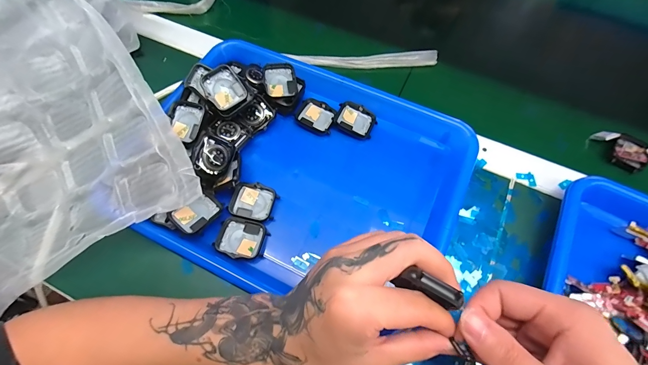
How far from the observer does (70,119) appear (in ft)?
0.991

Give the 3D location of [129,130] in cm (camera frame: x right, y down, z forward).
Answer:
(-18.6, -4.9, 28.7)

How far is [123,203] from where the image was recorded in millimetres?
276

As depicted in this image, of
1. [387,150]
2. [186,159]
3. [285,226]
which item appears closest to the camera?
[186,159]

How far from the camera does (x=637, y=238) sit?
29.3cm

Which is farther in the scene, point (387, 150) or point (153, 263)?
point (387, 150)

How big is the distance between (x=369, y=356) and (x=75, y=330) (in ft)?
0.732

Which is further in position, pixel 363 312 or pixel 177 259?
pixel 177 259

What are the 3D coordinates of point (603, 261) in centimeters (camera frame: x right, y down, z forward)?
(27.2, 7.7, 29.3)

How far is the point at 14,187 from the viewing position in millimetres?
301

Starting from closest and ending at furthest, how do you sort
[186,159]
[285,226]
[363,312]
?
[363,312] → [186,159] → [285,226]

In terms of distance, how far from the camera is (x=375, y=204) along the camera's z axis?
0.321 m

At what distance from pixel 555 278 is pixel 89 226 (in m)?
0.421

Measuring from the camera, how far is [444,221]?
288 mm

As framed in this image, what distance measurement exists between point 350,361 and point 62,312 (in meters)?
0.231

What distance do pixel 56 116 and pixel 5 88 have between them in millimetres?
44

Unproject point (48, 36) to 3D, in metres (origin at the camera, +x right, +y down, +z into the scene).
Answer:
(-0.267, -0.141, 0.291)

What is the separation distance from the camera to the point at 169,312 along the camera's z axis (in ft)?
0.730

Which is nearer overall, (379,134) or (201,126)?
(201,126)

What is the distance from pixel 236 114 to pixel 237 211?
0.344ft

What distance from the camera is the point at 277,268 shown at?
0.933 ft

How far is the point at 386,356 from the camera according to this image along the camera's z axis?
18.2cm

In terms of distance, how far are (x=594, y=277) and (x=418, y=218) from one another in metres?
0.172
